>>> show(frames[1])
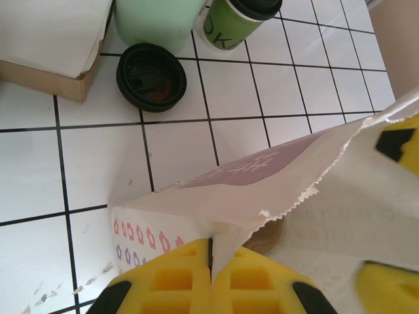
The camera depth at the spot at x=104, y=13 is 12.3 in.
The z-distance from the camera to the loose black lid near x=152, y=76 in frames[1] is 13.7 in.
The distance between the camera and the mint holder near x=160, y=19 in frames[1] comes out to 11.9 in.
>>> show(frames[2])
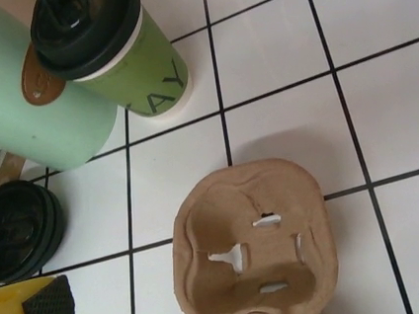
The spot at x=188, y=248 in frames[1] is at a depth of 3.3 in.
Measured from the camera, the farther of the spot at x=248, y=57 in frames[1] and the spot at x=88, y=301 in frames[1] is the spot at x=248, y=57 in frames[1].
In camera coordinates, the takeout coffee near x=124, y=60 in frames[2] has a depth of 11.0 in.
